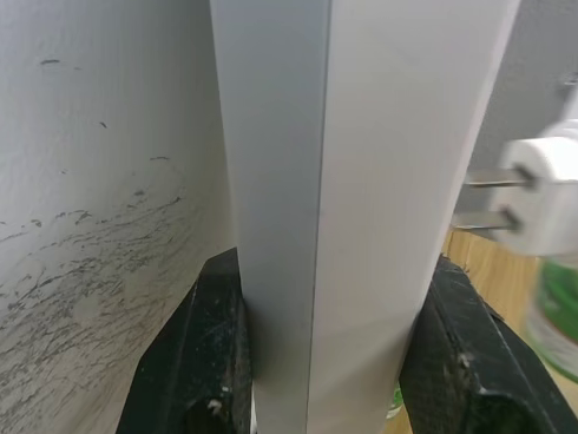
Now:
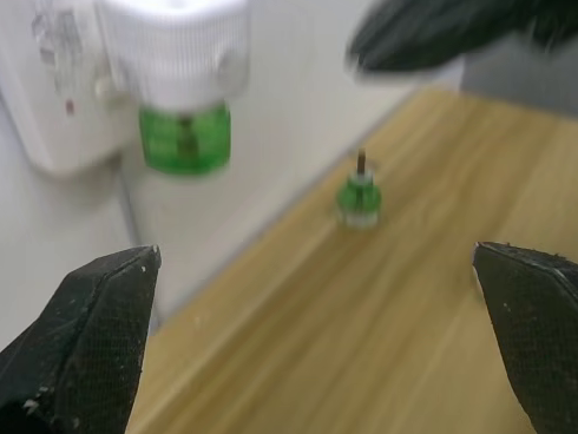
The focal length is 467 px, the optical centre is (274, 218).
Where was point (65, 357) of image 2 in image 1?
on the gripper
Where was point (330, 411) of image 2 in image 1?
out of view
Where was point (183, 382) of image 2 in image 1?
out of view
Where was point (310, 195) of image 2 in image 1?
hidden
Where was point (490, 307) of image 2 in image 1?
on the gripper
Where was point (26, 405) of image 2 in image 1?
on the gripper
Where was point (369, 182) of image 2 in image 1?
hidden
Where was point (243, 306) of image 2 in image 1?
out of view
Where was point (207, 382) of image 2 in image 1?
out of view
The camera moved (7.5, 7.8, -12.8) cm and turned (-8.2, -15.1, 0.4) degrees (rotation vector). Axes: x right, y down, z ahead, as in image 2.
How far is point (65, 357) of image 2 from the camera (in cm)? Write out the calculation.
Same point in image 1: it moves with the camera, so can't triangulate
Depth by eye ≈ 6.2 cm
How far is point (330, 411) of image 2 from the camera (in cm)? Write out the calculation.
Same point in image 1: out of view, so can't triangulate
Depth by eye ≈ 32.3 cm
